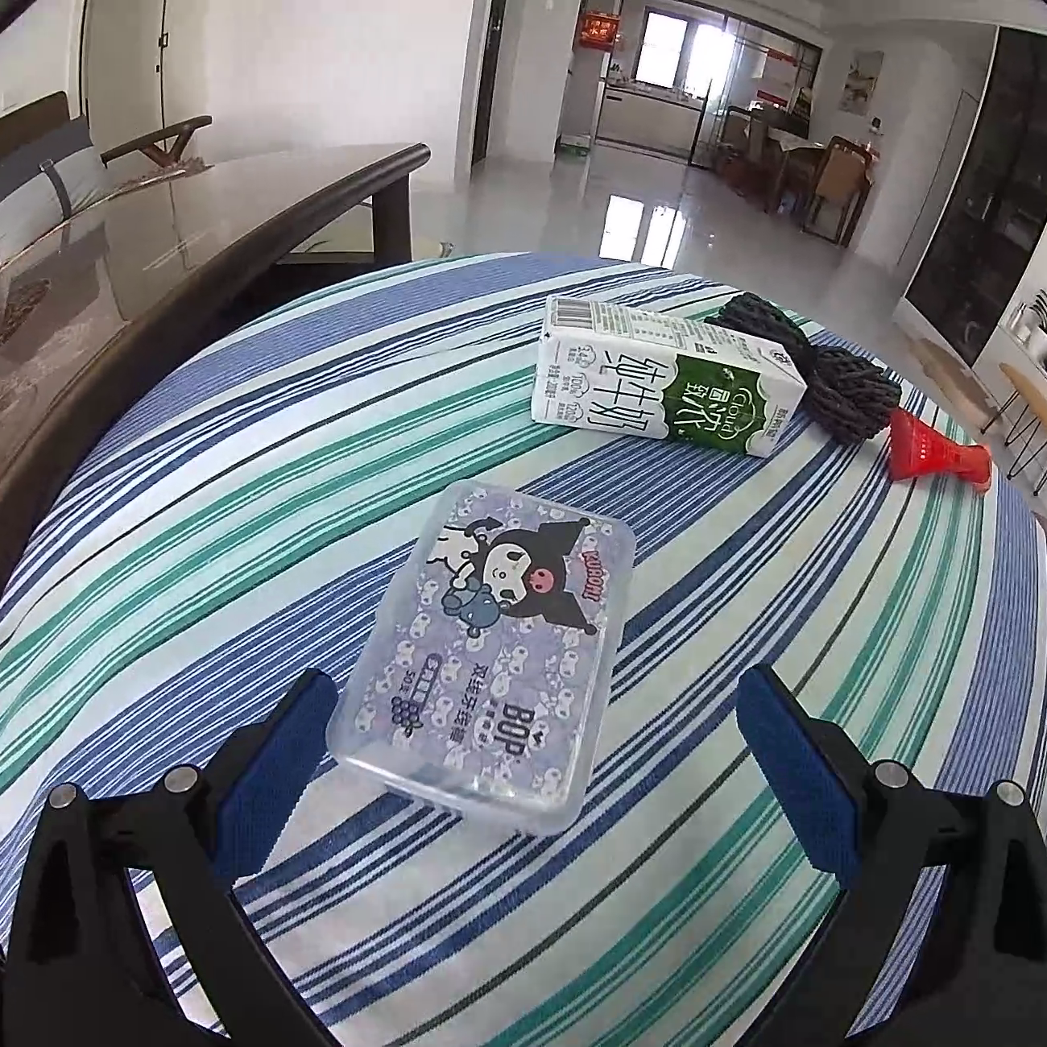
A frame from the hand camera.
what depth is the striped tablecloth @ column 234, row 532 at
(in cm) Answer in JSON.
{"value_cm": 15.7}

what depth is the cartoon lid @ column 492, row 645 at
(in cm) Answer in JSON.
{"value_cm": 11.4}

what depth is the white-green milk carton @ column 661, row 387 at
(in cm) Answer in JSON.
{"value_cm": 19.6}

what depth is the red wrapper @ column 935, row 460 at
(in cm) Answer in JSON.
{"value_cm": 22.4}

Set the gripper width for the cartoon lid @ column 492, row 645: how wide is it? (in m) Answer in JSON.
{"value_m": 0.058}

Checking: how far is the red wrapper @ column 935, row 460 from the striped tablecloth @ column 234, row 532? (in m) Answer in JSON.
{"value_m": 0.359}

